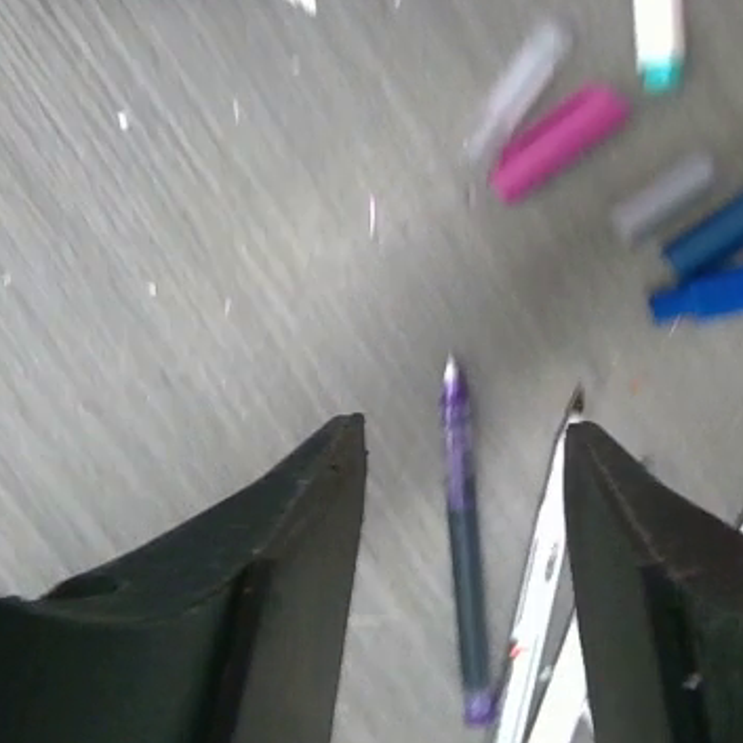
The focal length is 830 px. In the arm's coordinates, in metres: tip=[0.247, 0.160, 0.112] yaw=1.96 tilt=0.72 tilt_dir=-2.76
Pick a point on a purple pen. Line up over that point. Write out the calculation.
Purple pen: at (455, 411)
Spot straight below the gripper: (465, 345)
Offset right in the image ~ -0.002 m
Offset up in the image ~ -0.019 m
Image right, in the arm's axes = (cos(yaw), sin(yaw)) = (cos(1.96), sin(1.96)) = (-0.379, 0.925)
Image up, in the arm's axes = (-sin(yaw), cos(yaw)) = (-0.925, -0.379)
Move = offset right * image right + offset up * image up = -0.002 * (-0.379, 0.925) + (-0.019) * (-0.925, -0.379) = (0.018, 0.005) m
Target = tip + move = (0.247, 0.160) + (0.018, 0.005) = (0.265, 0.165) m
Distance to move = sqrt(0.018**2 + 0.005**2) = 0.019 m
Lined up to begin with (within 0.02 m)? 0.019 < 0.02, so yes
